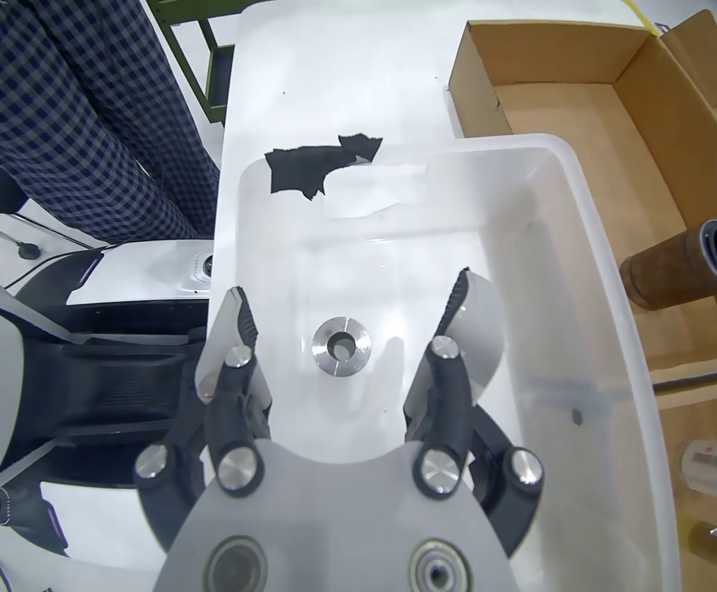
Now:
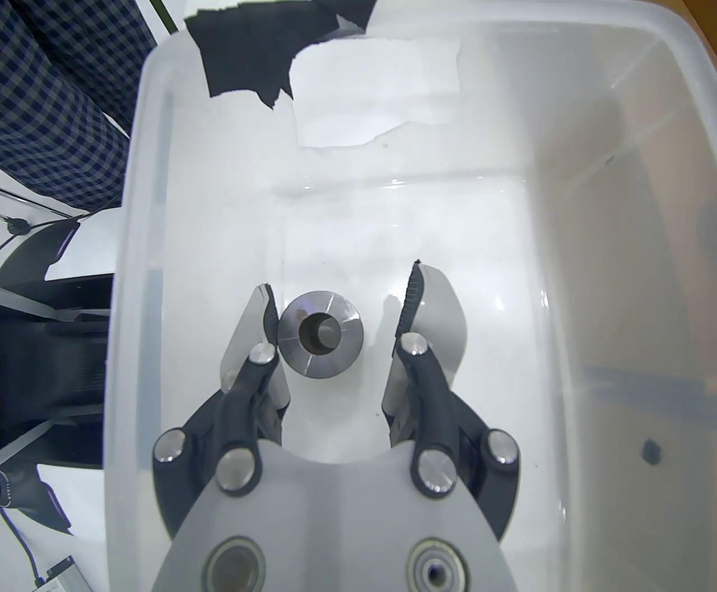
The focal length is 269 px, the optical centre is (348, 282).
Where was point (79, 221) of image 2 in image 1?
[103, 252]
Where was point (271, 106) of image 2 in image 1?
[310, 199]
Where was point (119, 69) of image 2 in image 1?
[151, 123]
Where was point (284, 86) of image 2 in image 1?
[320, 188]
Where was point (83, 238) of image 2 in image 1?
[106, 268]
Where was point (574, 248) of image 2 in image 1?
[515, 288]
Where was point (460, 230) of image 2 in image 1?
[435, 273]
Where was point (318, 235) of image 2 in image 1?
[331, 276]
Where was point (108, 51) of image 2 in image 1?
[143, 107]
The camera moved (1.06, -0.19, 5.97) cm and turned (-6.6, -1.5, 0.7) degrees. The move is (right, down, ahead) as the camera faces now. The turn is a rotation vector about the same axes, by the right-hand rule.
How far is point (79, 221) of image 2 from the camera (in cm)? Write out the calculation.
Same point in image 1: (103, 252)
Lens distortion: too large to triangulate
Depth ~ 47.0 cm
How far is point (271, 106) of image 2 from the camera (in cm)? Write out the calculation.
Same point in image 1: (310, 199)
Lens distortion: small
With the camera's turn undone = (310, 199) rotated by (6.6, 1.5, -0.7) degrees = (314, 164)
Disparity in y = 164 - 106 = 58 px
Pixels from centre = 164 - 282 = -118 px
Depth = (focal length * move down - pixels from centre * move ahead) / disparity = (269 * (-0.19) - (-118) * 5.97) / 58 = (-51.11 - (-704.46)) / 58 = 653.35 / 58 = 11.3 cm
